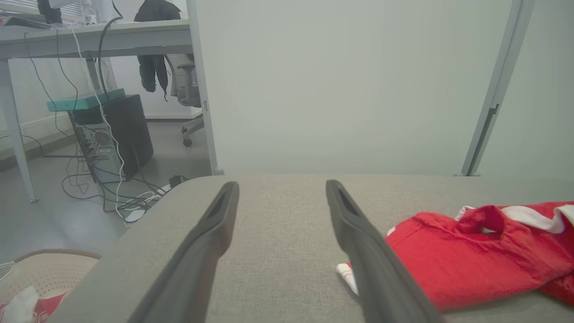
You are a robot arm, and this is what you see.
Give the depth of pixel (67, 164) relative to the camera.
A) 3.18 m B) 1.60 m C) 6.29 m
B
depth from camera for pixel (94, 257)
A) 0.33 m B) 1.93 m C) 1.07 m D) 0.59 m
D
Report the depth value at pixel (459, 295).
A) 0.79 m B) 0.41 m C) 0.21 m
C
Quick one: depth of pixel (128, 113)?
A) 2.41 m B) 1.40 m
B
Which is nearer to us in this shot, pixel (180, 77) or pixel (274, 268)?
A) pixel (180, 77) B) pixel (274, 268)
B
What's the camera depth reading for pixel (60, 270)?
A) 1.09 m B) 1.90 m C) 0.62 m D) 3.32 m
C
